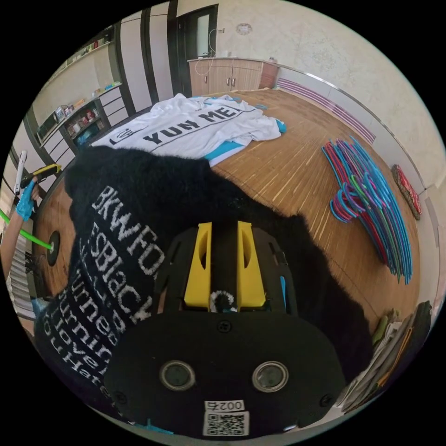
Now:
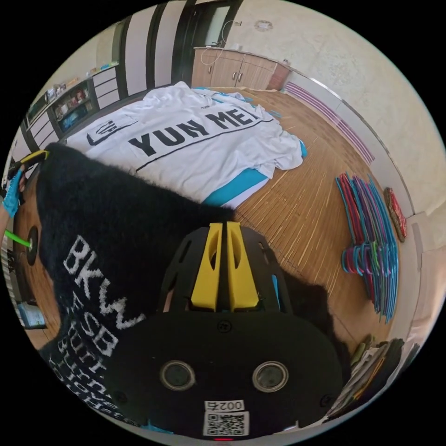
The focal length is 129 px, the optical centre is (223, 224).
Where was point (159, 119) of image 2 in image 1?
[163, 122]
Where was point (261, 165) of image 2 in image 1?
[237, 137]
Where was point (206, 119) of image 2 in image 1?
[199, 117]
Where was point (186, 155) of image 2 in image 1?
[182, 140]
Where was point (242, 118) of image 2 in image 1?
[227, 112]
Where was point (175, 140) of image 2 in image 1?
[175, 133]
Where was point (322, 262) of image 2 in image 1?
[303, 203]
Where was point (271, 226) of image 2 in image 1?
[244, 173]
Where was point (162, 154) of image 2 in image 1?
[166, 142]
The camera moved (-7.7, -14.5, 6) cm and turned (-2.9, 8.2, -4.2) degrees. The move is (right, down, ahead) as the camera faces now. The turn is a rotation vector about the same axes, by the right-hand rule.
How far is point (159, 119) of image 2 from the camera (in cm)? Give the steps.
Same point in image 1: (163, 122)
Lens distortion: too large to triangulate
Estimated depth ≈ 30.3 cm
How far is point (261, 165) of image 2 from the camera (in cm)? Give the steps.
Same point in image 1: (237, 137)
Lens distortion: too large to triangulate
Estimated depth ≈ 28.7 cm
